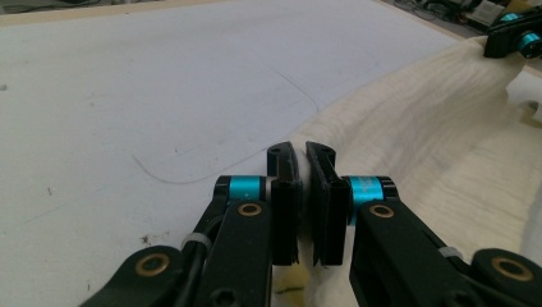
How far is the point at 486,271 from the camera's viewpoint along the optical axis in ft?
0.170

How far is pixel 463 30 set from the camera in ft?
8.536

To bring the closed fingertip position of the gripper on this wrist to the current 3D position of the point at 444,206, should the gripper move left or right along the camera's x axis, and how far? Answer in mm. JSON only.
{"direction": "right", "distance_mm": 102}

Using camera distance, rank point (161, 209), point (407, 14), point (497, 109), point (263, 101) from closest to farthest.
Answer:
point (161, 209)
point (263, 101)
point (497, 109)
point (407, 14)

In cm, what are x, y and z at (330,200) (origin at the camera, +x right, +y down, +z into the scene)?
(1.6, 1.3, 7.6)

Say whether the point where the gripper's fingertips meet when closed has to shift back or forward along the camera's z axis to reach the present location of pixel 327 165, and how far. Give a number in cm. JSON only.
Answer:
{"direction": "back", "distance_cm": 2.8}

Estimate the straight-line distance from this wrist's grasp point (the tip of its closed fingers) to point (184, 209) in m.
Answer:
0.068

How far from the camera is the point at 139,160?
0.534 feet

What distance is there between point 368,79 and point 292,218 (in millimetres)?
238

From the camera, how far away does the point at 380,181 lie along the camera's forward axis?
82 millimetres

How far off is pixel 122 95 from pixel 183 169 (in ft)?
0.277

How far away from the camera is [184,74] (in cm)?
23.0

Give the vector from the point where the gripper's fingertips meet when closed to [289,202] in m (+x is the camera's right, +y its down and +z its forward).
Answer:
(-0.004, 0.006, -0.036)

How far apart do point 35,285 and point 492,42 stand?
0.338m

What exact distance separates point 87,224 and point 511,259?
15.6cm

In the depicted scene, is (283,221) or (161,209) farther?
(161,209)

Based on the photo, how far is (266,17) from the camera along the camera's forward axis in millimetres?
345

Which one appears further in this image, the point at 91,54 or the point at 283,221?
the point at 91,54

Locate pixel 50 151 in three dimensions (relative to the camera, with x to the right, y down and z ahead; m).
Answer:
(-0.126, -0.001, 0.157)

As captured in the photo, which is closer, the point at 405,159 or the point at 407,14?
the point at 405,159

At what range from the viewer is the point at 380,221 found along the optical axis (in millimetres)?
66

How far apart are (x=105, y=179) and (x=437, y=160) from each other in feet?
0.720

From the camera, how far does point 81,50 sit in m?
0.229

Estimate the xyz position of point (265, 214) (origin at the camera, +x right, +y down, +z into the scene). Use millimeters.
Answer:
(-1, 15, 67)

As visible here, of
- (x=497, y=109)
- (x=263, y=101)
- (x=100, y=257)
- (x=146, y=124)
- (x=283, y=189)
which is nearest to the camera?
(x=283, y=189)

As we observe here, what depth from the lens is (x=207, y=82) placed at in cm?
22.8

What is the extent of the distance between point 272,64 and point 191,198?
16.5 centimetres
